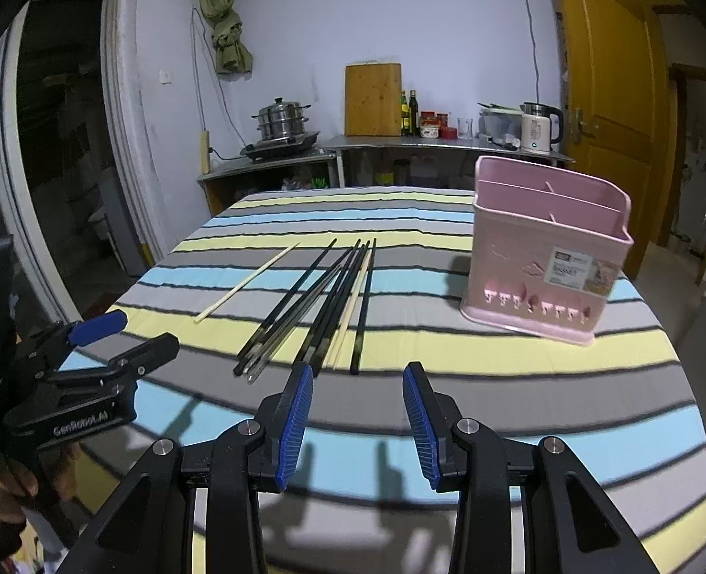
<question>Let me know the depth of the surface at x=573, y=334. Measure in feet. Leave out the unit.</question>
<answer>0.7</answer>
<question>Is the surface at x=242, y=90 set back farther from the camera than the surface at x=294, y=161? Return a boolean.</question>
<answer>True</answer>
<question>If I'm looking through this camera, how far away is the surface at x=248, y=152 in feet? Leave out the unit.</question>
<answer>4.1</answer>
